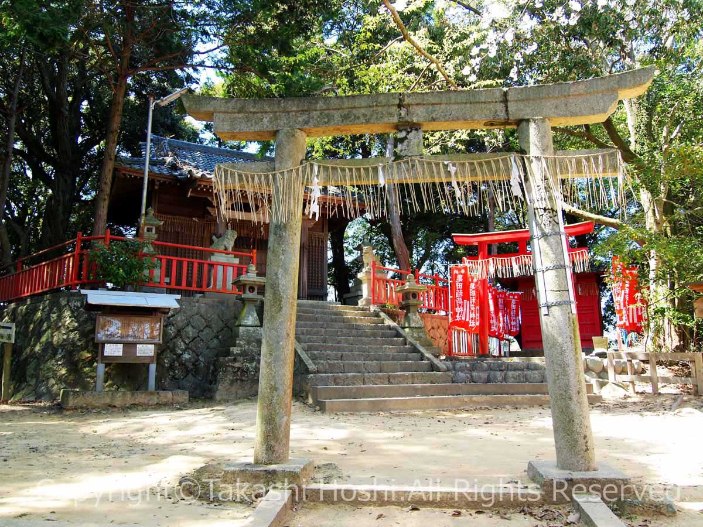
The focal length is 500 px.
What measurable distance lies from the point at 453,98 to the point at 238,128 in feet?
6.54

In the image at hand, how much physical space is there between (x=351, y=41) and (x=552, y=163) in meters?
11.9

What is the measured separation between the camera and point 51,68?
16016 millimetres

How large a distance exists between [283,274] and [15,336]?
932 centimetres

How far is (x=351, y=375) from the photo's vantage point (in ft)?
29.0

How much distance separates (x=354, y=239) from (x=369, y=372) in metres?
16.4

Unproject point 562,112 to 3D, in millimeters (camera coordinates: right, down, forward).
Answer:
(1872, -1346, 4484)

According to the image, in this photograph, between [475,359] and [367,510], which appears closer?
[367,510]

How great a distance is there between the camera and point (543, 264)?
14.3 feet

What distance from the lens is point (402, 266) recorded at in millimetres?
18250

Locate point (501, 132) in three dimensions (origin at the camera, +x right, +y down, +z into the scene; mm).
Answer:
(3988, -3489, 13445)

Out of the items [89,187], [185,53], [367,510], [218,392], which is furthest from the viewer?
[89,187]

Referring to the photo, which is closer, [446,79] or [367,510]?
[367,510]

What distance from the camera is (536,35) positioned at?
1063cm

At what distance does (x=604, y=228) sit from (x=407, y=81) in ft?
43.9

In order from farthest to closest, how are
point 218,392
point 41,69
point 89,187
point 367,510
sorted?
point 89,187 > point 41,69 > point 218,392 > point 367,510

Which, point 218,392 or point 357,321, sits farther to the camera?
point 357,321

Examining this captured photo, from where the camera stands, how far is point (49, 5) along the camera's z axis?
28.3 feet

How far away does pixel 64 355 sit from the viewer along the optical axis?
940cm

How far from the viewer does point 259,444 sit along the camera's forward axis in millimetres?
4211

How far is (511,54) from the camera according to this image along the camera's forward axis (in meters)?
11.0

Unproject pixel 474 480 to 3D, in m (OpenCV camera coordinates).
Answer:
(1.06, 1.86, 4.33)

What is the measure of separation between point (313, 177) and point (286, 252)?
2.38ft
